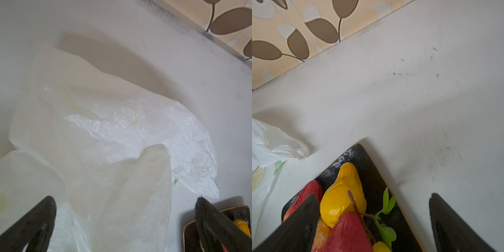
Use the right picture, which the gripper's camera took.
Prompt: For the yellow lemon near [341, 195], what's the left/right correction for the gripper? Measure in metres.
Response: 0.040 to the left

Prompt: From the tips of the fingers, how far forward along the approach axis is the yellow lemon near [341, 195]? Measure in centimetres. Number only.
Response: 7.1

